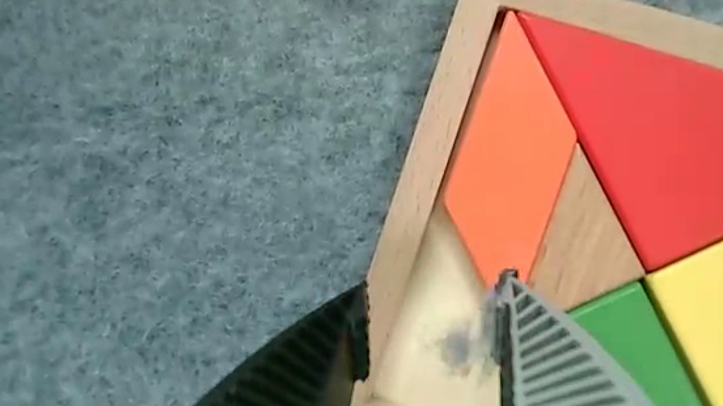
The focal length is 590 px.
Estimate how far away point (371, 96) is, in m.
0.152
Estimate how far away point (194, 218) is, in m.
0.157
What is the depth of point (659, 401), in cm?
13.2
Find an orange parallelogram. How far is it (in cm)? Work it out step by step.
Location: (507, 157)
Opposite edges: (461, 134), (564, 173)
Apparent size = sqrt((564 - 461)^2 + (173 - 134)^2) = 110 px
Actual size: about 2.6 cm
Depth = focal length * actual size / apparent size = 590 * 2.6 / 110 = 13.9 cm
